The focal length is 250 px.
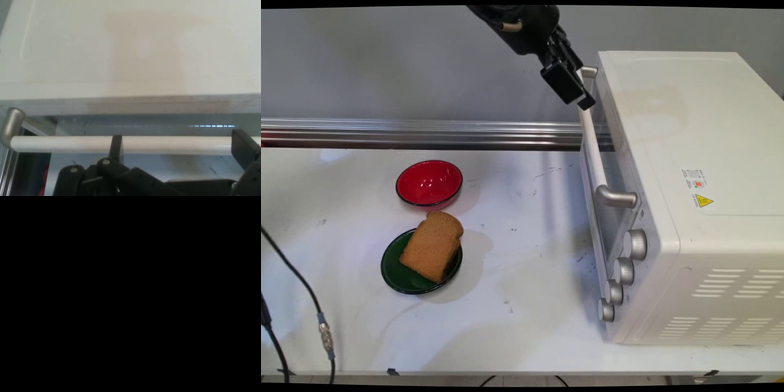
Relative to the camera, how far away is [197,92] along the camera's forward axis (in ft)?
0.848

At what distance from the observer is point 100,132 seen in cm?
57.1

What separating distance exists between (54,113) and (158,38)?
0.160 m

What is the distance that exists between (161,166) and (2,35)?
38.5 centimetres

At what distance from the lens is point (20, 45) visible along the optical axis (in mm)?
320

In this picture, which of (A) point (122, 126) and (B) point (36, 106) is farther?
(A) point (122, 126)

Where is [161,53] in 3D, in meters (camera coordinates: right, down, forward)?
(0.035, -0.050, 0.282)

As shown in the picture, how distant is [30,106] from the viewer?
0.302 m

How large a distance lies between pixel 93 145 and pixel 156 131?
11.77 inches

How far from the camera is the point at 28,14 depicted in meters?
0.342

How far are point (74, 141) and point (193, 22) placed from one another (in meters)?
0.194

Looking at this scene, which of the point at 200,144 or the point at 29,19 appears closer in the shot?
the point at 200,144

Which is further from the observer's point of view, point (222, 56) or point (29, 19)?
point (29, 19)

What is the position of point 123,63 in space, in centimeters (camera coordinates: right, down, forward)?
(-0.8, -4.0, 28.4)

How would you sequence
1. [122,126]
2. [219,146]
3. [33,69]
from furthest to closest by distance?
[122,126], [33,69], [219,146]

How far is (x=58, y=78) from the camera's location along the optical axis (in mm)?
291

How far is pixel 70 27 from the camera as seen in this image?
319 mm

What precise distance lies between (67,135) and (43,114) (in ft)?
0.545

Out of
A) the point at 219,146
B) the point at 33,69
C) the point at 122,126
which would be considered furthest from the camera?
the point at 122,126

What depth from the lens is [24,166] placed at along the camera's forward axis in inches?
23.40

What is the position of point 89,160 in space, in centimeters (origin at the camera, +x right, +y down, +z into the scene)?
(-9.4, 14.2, 55.6)

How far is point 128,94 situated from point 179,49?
78mm

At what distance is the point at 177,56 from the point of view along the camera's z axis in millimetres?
277
